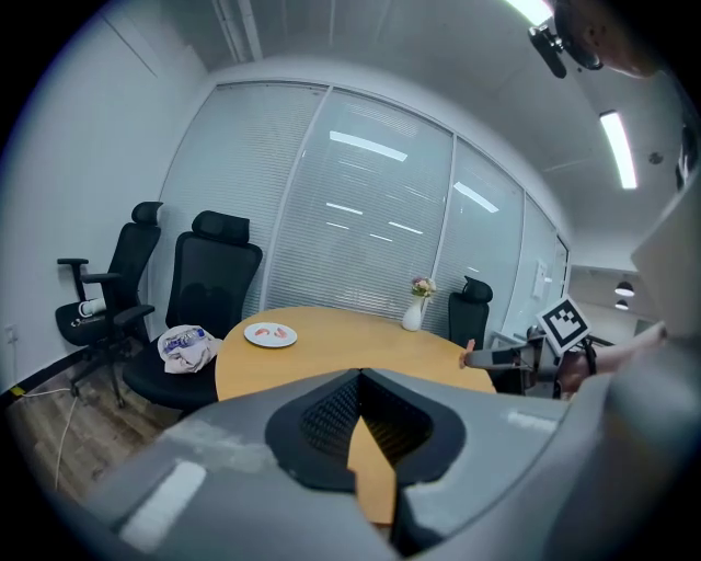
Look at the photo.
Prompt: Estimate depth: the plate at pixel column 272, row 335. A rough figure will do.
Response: Approximately 0.44 metres.

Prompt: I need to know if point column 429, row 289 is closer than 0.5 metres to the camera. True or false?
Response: False.

